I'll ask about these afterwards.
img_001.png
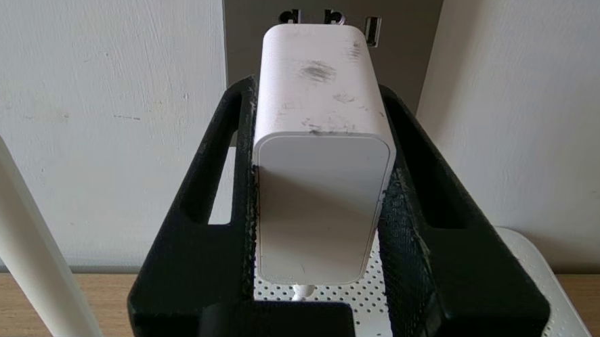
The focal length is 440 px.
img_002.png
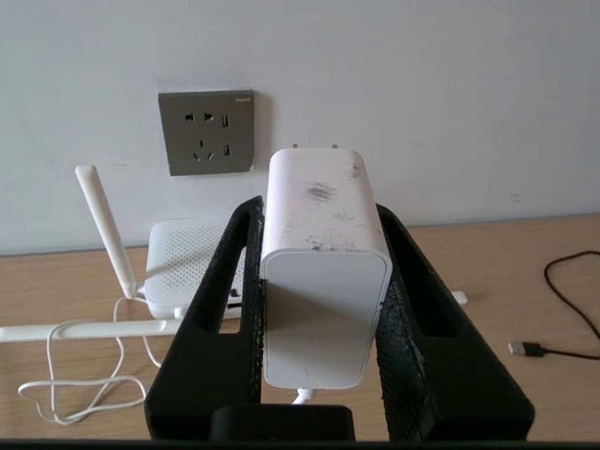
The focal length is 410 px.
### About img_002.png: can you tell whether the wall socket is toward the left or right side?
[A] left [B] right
[A]

